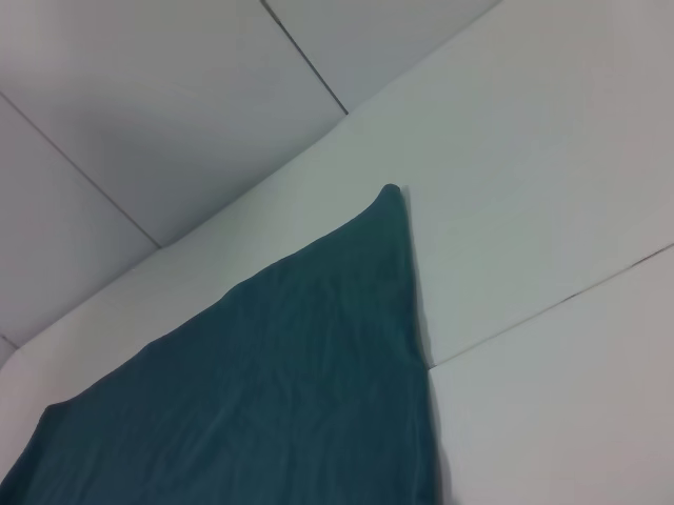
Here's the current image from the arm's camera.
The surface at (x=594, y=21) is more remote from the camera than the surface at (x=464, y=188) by 84 millimetres.
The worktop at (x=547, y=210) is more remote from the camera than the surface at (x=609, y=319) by 108 millimetres.
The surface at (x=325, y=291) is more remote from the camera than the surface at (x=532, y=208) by 104 millimetres.
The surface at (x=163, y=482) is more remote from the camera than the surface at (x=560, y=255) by 102 millimetres.
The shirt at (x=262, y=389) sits 511 millimetres from the camera.
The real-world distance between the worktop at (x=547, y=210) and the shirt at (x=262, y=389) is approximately 257 millimetres.
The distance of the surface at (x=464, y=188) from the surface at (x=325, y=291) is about 150 millimetres.
